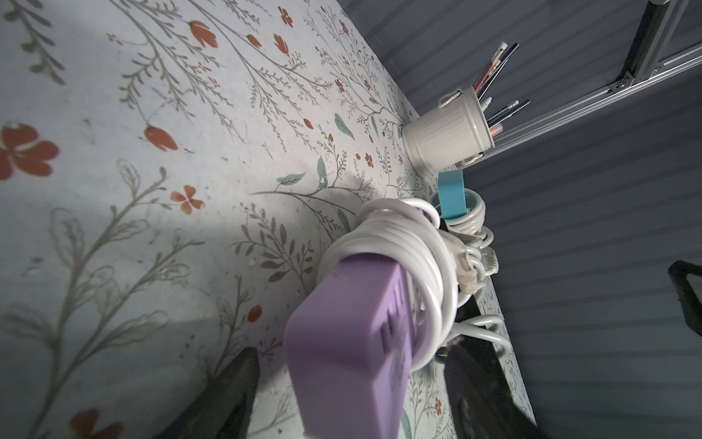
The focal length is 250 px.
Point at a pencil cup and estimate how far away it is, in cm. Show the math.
Location: (447, 138)
Opposite edges: (436, 108), (456, 162)
Span in the image = √((456 - 436)² + (162 - 108)²) = 58 px
True span ≈ 8.2 cm
Depth = focal length · true span / span in the image = 250 · 8.2 / 58 = 35.3 cm
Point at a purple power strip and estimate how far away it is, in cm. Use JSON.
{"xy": [349, 331], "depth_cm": 7.5}
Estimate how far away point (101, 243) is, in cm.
7.9
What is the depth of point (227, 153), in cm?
12.7
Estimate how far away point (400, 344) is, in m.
0.10
